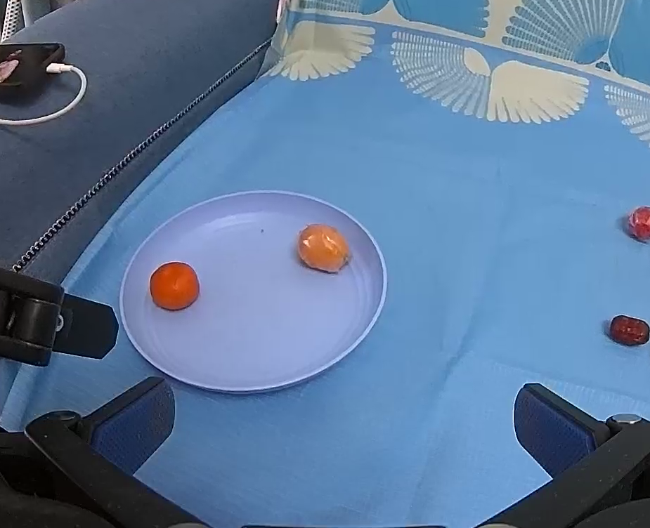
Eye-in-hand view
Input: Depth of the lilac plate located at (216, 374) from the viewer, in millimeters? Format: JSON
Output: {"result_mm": 346}
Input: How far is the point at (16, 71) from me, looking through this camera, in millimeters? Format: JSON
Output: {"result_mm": 352}
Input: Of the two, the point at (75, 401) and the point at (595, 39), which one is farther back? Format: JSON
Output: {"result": "point at (595, 39)"}
